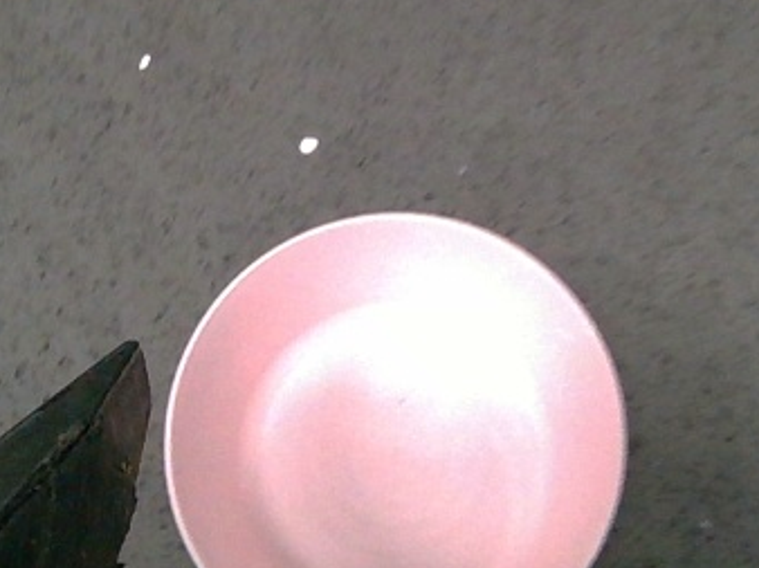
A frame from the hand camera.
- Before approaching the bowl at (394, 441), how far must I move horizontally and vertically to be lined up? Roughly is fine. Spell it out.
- One inch left / five inches down
